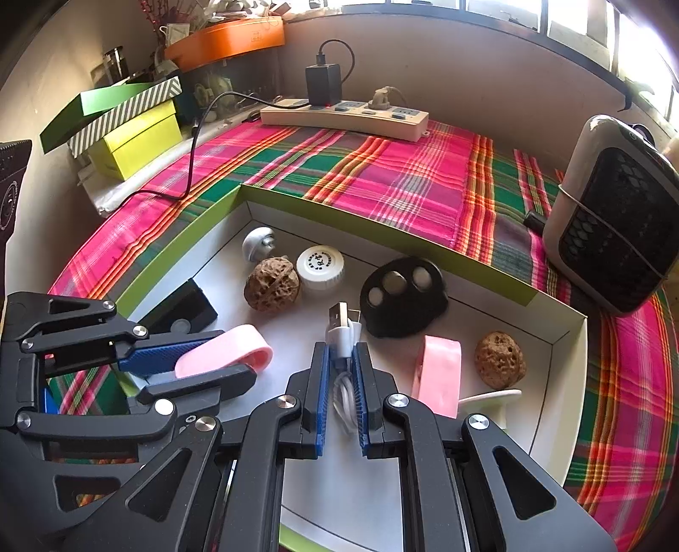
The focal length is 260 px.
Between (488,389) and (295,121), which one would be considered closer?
(488,389)

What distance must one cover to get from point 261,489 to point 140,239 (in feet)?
0.853

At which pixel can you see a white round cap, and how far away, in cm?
[320,268], 14.1 cm

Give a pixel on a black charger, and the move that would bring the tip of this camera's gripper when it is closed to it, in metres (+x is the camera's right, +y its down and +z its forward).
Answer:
[324,85], offset (-0.020, -0.319, 0.161)

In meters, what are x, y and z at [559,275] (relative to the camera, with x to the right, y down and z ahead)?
(0.173, -0.007, 0.149)

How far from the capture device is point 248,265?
170mm

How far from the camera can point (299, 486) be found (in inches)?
3.64

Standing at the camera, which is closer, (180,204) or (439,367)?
(439,367)

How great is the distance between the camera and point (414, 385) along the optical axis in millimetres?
112

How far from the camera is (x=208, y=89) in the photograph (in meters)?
0.381

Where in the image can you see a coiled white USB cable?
(341,334)

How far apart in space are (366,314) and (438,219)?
0.358 feet

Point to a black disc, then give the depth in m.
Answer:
(402,298), 0.125 m

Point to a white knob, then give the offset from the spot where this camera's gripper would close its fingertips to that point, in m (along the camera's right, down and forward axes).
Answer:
(256, 247), offset (-0.050, -0.059, 0.023)

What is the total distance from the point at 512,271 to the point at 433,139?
0.229 meters

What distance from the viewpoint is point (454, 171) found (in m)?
0.239

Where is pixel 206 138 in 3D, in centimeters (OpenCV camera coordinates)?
(-22.9, -25.6, 36.3)

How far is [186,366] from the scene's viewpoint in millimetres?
101

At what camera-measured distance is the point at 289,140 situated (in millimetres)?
305

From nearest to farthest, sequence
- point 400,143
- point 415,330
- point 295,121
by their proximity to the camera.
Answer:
point 415,330
point 400,143
point 295,121

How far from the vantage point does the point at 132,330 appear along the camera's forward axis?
0.092 meters

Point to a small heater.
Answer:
(611,212)

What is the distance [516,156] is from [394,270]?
33.2 centimetres
